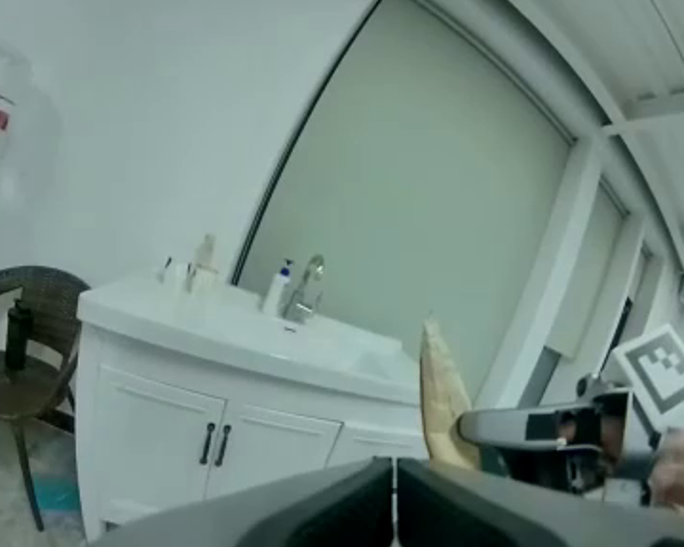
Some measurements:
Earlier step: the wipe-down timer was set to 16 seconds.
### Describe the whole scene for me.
A tilted, wide-angle view shows a washing area with pale walls, a white vanity and a metal faucet, with a few bottles on top. A dark chair holding a black bottle stands to the left. Gripper jaws are at the bottom, and on the right there is another gripper-like device with a black-and-white square marker near it.

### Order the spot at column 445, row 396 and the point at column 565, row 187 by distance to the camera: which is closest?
The spot at column 445, row 396

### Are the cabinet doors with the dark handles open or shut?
Shut.

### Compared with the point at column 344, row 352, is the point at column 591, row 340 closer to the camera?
No

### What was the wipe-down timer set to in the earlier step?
The wipe-down timer was set to 16 seconds.

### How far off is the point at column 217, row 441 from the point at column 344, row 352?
Approx. 0.55 metres

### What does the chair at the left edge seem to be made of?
It seems to be made of dark woven wicker or rattan.

